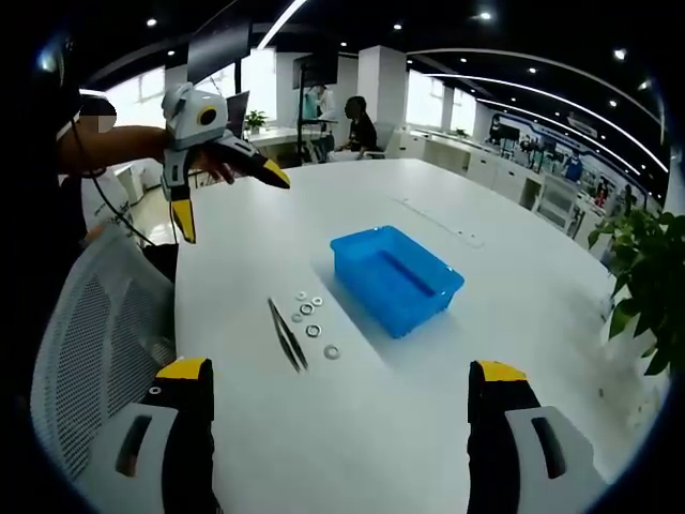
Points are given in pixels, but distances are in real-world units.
1. how far away is the point at (x=329, y=148) from the point at (x=348, y=257)
About 234.1 centimetres.
2. Checking: how far is the point at (x=471, y=357) from the point at (x=459, y=189)?
About 75.4 centimetres.
3. Need to know if the point at (x=294, y=431) is further from the camera than the point at (x=329, y=148). (yes/no)
No.
4. How far away does the point at (x=416, y=371) sit from the point where this was shot?
About 22.6 centimetres.
5. So how far away from us is the point at (x=348, y=257) in this picture?
About 29.9 centimetres.
6. what's the real distance the point at (x=294, y=431) to the point at (x=423, y=86)
About 577.6 centimetres.
7. How far does the camera sit from the point at (x=423, y=86)?
About 377.1 centimetres.
